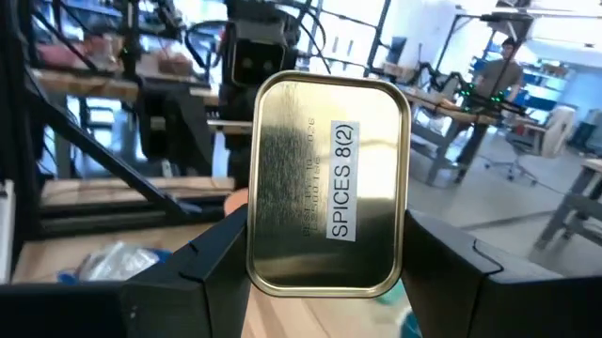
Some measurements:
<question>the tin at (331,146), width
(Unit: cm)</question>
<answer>4.6 cm</answer>
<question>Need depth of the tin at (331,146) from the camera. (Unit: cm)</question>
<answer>8.9 cm</answer>
